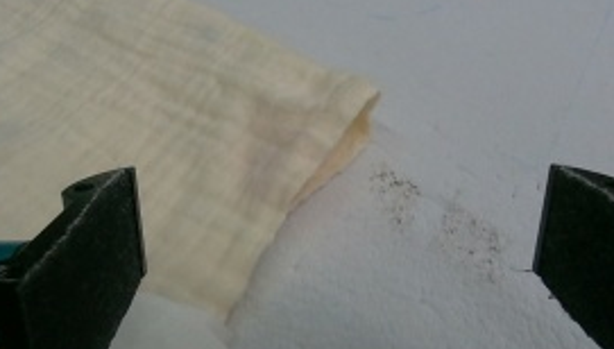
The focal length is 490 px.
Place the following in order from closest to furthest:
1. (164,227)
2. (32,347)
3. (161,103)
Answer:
1. (32,347)
2. (164,227)
3. (161,103)

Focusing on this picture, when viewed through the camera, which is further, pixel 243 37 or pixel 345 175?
pixel 243 37

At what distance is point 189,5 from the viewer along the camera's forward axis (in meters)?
0.207

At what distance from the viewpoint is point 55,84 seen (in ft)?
0.641

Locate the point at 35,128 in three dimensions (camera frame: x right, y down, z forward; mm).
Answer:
(-102, -17, 180)

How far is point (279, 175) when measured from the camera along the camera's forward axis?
0.538ft

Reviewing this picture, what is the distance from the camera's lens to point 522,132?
0.190 meters

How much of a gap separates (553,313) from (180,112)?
14.2 centimetres

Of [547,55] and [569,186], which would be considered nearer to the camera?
[569,186]

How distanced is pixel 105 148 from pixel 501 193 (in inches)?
5.52

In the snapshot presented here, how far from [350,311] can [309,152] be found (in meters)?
0.053

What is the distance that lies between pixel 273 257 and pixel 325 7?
140 millimetres

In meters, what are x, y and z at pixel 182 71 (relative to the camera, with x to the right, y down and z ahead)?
(-0.050, -0.041, 0.194)

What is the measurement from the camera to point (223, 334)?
13.3 centimetres

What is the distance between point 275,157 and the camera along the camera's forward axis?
0.168 meters

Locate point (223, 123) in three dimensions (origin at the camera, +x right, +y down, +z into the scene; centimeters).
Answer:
(-3.1, -1.9, 18.1)

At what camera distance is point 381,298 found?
0.144 m

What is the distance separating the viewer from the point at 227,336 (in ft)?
0.439

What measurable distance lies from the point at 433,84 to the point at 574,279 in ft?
0.421

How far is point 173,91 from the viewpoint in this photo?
0.628 ft

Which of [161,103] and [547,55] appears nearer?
[161,103]

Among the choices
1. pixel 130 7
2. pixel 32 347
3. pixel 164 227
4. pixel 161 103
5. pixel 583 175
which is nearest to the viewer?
pixel 32 347

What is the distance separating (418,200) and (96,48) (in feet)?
0.486
